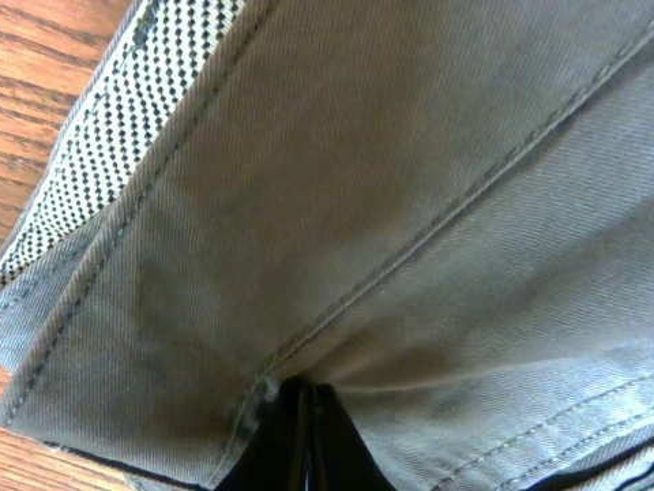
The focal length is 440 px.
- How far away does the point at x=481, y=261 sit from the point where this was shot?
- roughly 8.5 cm
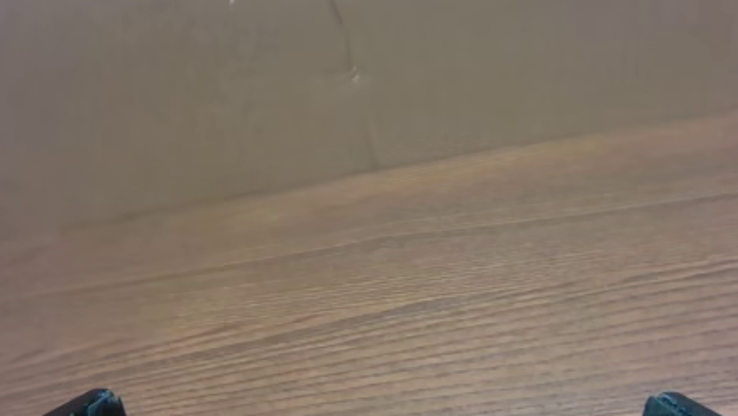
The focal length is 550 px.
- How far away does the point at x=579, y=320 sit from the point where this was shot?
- roughly 35.3 cm
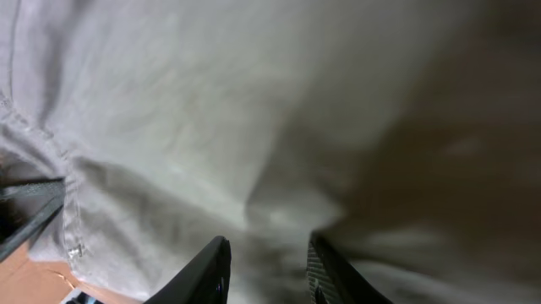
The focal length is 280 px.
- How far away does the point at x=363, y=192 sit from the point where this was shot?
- roughly 9.0 cm
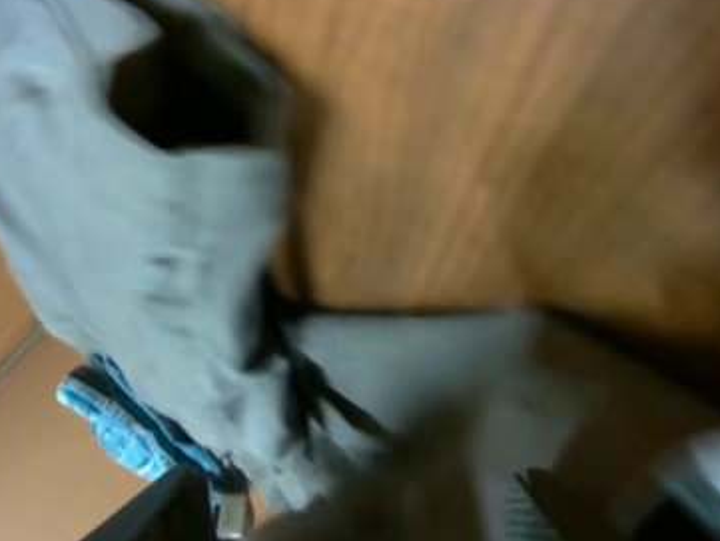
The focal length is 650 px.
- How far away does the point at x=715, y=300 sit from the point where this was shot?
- roughly 10.2 cm
